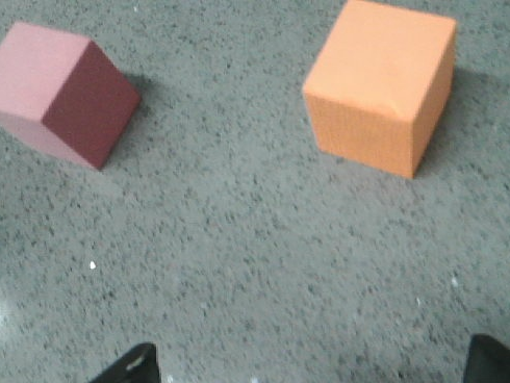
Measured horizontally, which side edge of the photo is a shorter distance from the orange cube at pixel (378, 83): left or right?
Right.

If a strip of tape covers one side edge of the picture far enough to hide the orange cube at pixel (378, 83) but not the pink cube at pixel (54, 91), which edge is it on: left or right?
Right.

